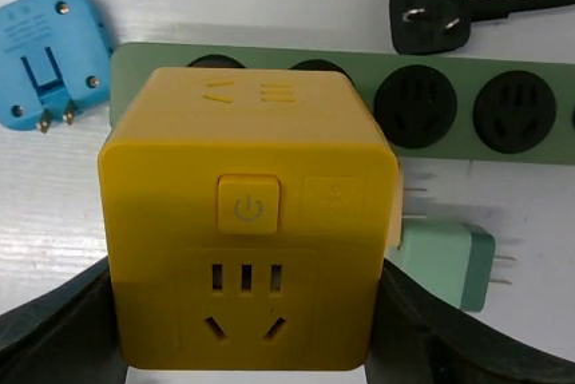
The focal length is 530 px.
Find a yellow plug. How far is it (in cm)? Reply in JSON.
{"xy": [250, 179], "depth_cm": 10.0}
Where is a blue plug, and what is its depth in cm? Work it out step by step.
Location: (36, 52)
Endpoints: (19, 0), (69, 123)
Apparent span = √((69 - 19)² + (123 - 0)²) = 133 px
Physical span ≈ 5.9 cm
Depth = focal length · physical span / apparent span = 530 · 5.9 / 133 = 23.5 cm
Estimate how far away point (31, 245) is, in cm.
28.1
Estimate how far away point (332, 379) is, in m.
0.297
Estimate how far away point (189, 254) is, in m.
0.107
